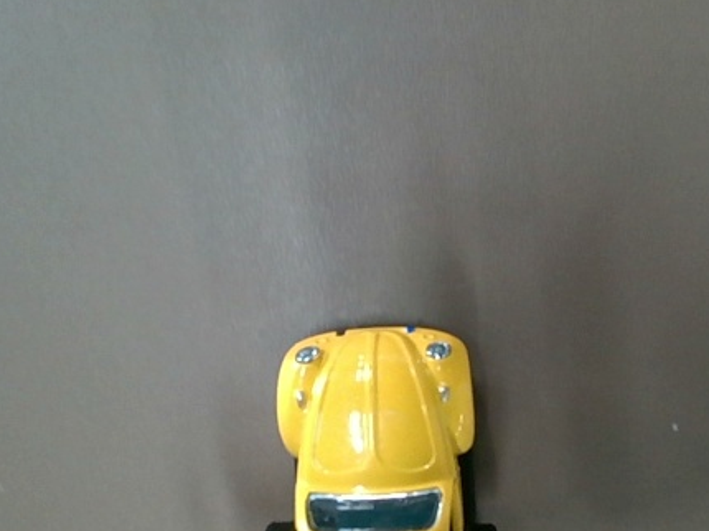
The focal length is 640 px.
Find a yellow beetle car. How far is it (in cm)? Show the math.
Pixel: (373, 399)
Endpoints: (296, 516), (463, 514)
Apparent span = sqrt((463 - 296)**2 + (516 - 514)**2) = 167 px
Real span ~ 3.7 cm
Depth = focal length * real span / apparent span = 640 * 3.7 / 167 = 14.2 cm
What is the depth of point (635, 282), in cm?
16.5
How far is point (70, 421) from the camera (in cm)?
17.5
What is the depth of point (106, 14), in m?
0.16
